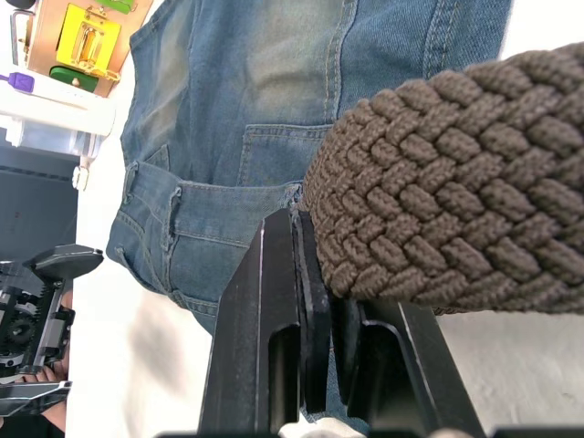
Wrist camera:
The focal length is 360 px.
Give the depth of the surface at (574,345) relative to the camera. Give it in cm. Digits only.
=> 11.5
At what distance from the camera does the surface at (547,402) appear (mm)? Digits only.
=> 118
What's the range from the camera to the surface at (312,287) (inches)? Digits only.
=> 2.4
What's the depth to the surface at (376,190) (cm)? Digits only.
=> 6.0
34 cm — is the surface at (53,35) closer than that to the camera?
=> No.
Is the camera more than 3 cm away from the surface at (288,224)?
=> Yes.
